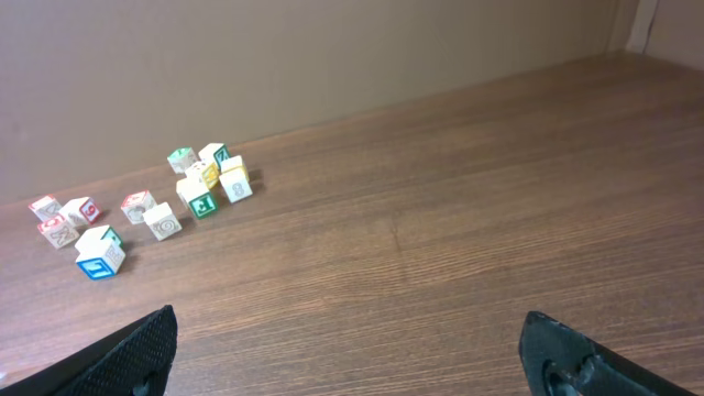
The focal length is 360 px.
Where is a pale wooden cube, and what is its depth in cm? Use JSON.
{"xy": [160, 219], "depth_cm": 42.1}
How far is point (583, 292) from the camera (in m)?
0.263
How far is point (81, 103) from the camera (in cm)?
54.9
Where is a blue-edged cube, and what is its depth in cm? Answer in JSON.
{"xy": [99, 262], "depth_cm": 38.5}
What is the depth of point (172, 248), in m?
0.416
